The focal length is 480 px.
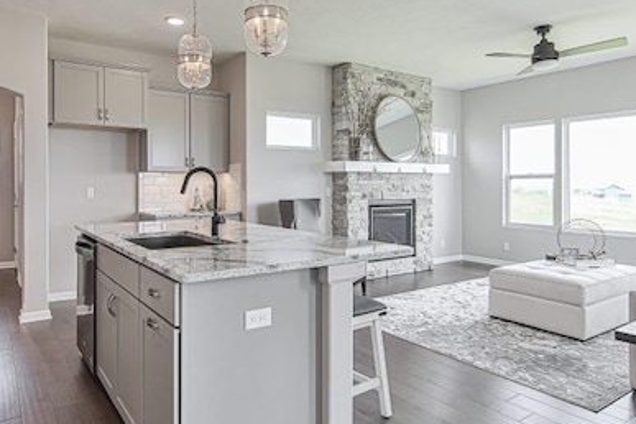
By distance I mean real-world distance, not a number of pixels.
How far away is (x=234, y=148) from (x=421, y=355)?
3.42 metres

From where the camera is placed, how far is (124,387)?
2.25 m

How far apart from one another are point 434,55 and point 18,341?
550 cm

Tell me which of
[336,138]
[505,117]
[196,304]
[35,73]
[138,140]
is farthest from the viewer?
[505,117]

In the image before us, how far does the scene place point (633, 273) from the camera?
464 cm

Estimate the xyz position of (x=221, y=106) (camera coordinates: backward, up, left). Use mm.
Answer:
(-5827, 1320, 1228)

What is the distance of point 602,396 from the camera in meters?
3.02

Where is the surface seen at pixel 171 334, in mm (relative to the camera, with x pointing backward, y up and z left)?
(-1647, -436, 526)

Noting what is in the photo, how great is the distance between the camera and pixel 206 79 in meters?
3.36

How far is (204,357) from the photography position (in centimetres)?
169

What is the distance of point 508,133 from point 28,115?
6.76 metres

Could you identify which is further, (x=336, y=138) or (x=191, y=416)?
(x=336, y=138)

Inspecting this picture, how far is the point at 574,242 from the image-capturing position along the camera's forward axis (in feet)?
23.1

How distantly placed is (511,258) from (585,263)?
10.3ft

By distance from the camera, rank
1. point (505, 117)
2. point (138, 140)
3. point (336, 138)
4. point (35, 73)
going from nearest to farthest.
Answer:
1. point (35, 73)
2. point (138, 140)
3. point (336, 138)
4. point (505, 117)

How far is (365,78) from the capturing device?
655cm

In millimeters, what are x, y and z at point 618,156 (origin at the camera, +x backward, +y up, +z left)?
(-6701, 715, -3849)

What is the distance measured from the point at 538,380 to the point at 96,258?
2.86m

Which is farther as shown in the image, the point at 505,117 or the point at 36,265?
the point at 505,117

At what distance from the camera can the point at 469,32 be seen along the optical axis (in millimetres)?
5279

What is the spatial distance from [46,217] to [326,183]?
11.6 ft

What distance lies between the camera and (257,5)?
2.54m

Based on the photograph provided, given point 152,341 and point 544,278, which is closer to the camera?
point 152,341
